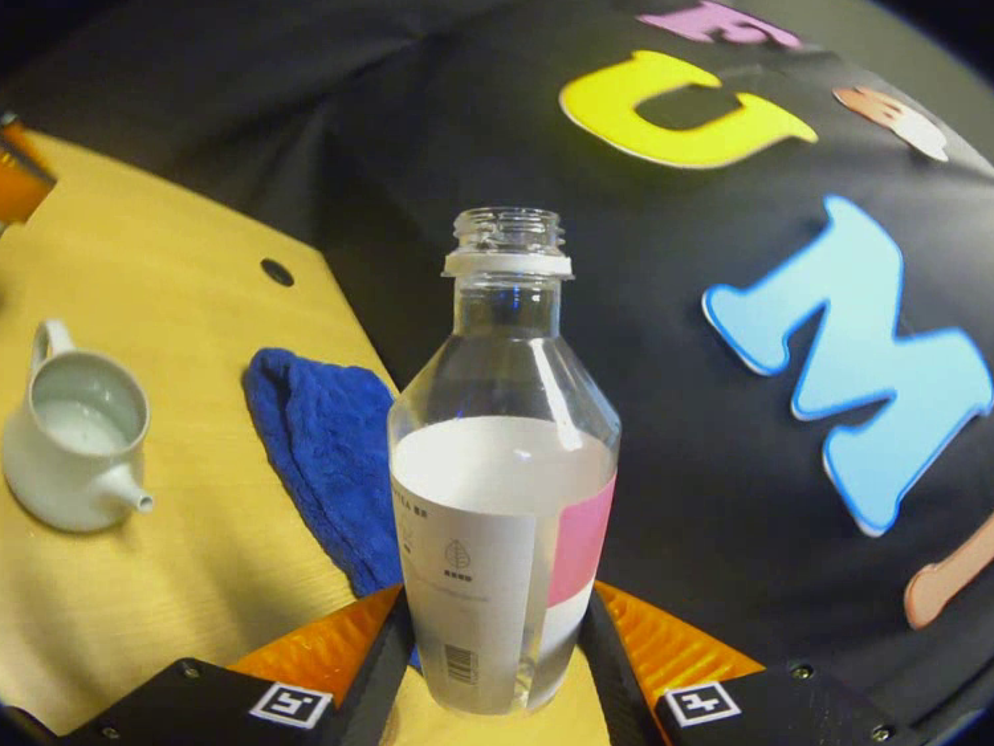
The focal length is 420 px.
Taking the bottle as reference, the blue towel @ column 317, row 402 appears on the left side in the photo.
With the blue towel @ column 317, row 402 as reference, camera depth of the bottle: closer.
